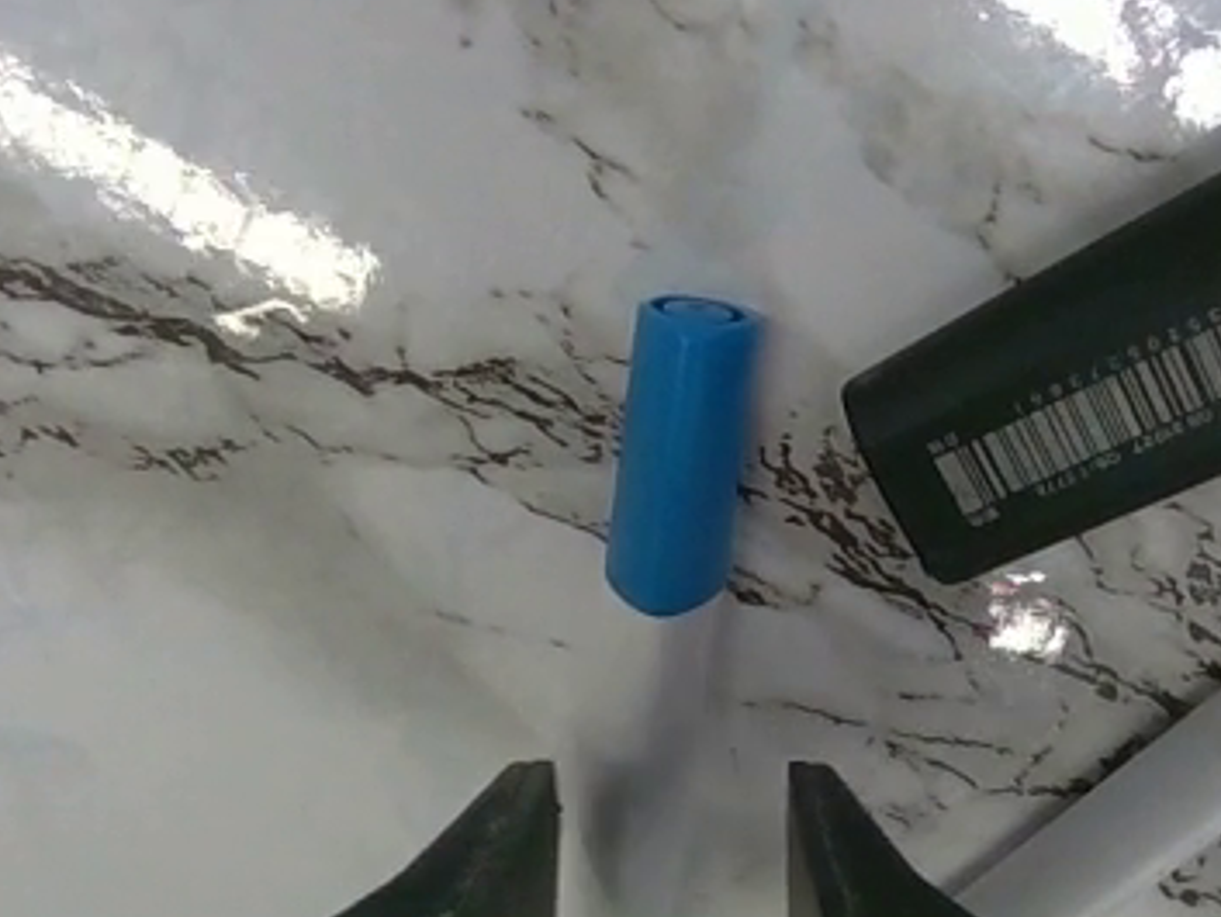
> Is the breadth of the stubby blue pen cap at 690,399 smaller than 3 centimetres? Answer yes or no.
yes
